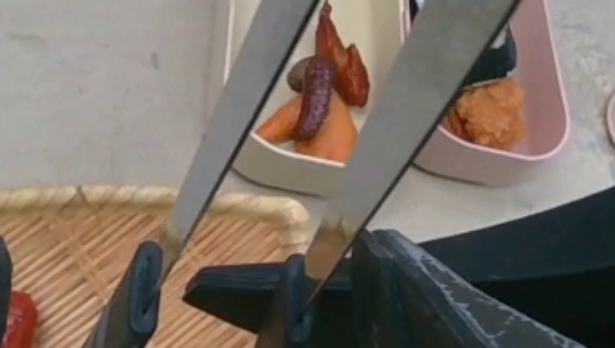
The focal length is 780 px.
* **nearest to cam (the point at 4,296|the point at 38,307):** point at 4,296
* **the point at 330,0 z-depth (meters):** 0.478
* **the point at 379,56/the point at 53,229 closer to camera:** point at 53,229
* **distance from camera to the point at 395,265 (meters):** 0.138
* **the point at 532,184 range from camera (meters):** 0.479
